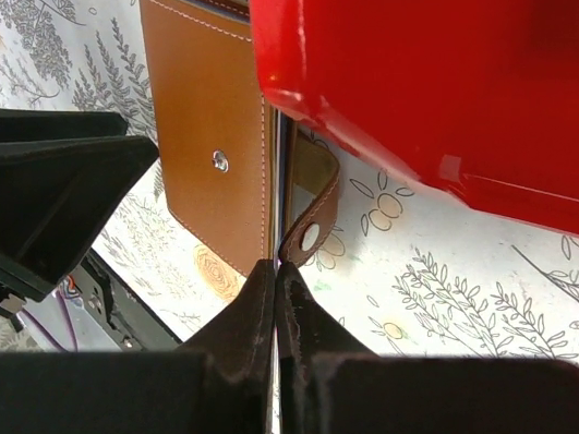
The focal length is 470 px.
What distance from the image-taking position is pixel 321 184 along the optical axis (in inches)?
6.39

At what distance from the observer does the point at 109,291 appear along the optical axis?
41.0cm

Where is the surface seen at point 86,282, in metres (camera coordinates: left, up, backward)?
(0.184, -0.060, -0.422)

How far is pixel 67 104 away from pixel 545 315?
280 mm

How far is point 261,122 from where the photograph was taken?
143 millimetres

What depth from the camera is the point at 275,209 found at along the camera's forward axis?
0.151 metres

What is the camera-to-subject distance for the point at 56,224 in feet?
0.659

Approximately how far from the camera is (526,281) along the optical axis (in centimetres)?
14.1

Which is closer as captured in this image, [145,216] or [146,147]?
[146,147]

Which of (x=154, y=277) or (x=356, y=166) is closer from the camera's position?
(x=356, y=166)

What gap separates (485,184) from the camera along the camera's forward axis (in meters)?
0.086

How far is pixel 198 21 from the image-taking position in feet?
0.474

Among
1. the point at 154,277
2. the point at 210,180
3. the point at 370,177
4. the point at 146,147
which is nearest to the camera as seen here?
the point at 370,177

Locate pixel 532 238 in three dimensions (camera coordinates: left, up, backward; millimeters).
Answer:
(-68, -6, -133)

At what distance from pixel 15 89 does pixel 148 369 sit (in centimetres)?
37.1

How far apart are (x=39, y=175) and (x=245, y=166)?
0.092 metres

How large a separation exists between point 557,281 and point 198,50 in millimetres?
129

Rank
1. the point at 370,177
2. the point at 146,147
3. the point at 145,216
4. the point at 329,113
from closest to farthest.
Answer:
the point at 329,113, the point at 370,177, the point at 146,147, the point at 145,216

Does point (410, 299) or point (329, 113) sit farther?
point (410, 299)

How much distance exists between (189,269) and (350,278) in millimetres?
129

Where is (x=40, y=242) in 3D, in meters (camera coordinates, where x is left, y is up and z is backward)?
(0.106, -0.011, -0.198)

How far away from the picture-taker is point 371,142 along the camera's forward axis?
0.232 feet

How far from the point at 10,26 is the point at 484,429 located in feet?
1.142
